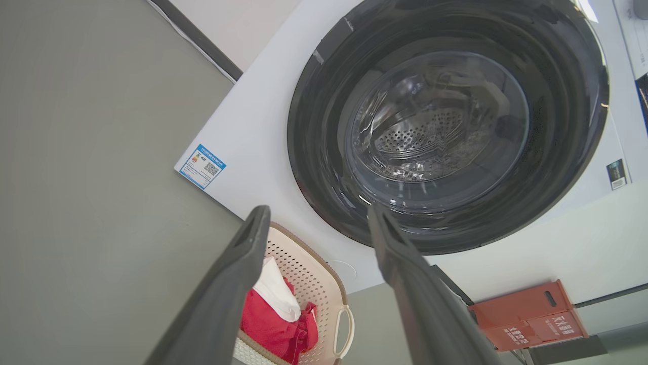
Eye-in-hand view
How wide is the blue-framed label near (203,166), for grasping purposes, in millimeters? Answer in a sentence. The real-world width of the blue-framed label near (203,166) is close to 67 millimeters.
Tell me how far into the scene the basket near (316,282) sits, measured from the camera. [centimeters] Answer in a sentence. The basket near (316,282) has a depth from the camera of 60.1 centimeters.
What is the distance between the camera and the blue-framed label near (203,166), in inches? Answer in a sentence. The depth of the blue-framed label near (203,166) is 21.2 inches.
